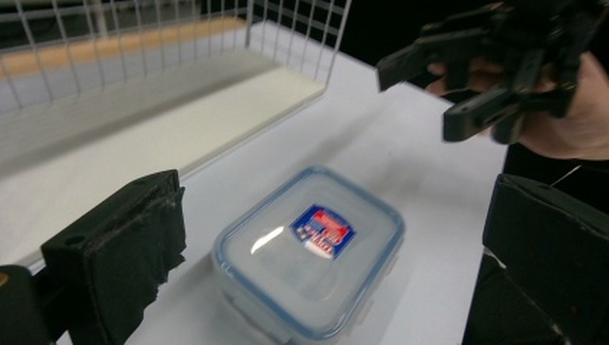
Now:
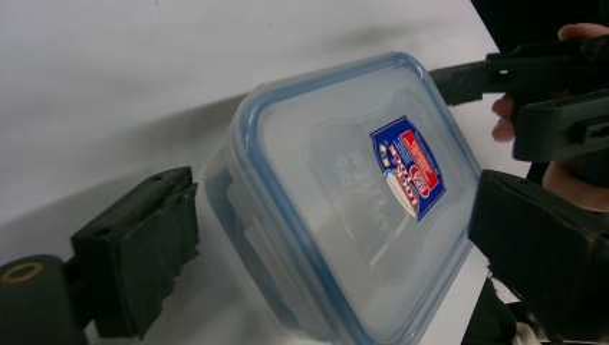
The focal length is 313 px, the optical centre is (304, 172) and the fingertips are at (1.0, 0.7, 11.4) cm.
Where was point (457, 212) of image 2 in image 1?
[371, 242]
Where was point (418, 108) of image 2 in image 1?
[325, 194]
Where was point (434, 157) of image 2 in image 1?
[343, 217]
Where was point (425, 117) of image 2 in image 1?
[331, 196]
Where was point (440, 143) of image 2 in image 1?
[347, 205]
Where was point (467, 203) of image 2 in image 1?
[380, 234]
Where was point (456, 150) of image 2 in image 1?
[364, 204]
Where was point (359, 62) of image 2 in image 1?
[276, 189]
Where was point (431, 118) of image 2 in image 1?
[337, 194]
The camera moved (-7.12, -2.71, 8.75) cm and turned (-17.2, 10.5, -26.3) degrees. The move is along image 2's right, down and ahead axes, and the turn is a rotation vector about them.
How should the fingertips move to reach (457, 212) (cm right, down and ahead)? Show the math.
Match in image 1: (371, 242)
Lens distortion: small
Without the rotation = (371, 242) rotated by (17.2, -10.5, 26.3) degrees = (298, 158)
Shift in x = 298 − 457 = -159 px
Pixels from centre = 298 − 304 = -6 px
Depth = (focal length × move right − pixels from centre × move ahead) ÷ shift = (313 × (-7.12) − (-6) × 8.75) ÷ (-159) = (-2228.56 − (-52.5)) ÷ (-159) = -2176.06 ÷ (-159) = 13.7 cm
Right of the camera = (x − centre x) × depth ÷ focal length = (457 − 304) × 13.7 ÷ 313 = 6.7 cm
Down from the camera = (y − centre y) × depth ÷ focal length = (212 − 172) × 13.7 ÷ 313 = 1.8 cm
From the fingertips = (right, down, depth) − fingertips = (6.7, 1.8, 13.7) − (1.0, 0.7, 11.4) = (5.7, 1.1, 2.3) cm
Would the fingertips close on that exact spot? no
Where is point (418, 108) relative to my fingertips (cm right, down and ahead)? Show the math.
Match in image 1: (325, 194)
Lens distortion: small
Without the rotation = (325, 194) rotated by (17.2, -10.5, 26.3) degrees = (278, 96)
Shift in x = 278 − 418 = -140 px
Pixels from centre = 278 − 304 = -26 px
Depth = (focal length × move right − pixels from centre × move ahead) ÷ shift = (313 × (-7.12) − (-26) × 8.75) ÷ (-140) = (-2228.56 − (-227.5)) ÷ (-140) = -2001.06 ÷ (-140) = 14.3 cm
Right of the camera = (x − centre x) × depth ÷ focal length = (418 − 304) × 14.3 ÷ 313 = 5.2 cm
Down from the camera = (y − centre y) × depth ÷ focal length = (108 − 172) × 14.3 ÷ 313 = -2.9 cm
From the fingertips = (right, down, depth) − fingertips = (5.2, -2.9, 14.3) − (1.0, 0.7, 11.4) = (4.2, -3.6, 2.9) cm
Would the fingertips close on that exact spot? no
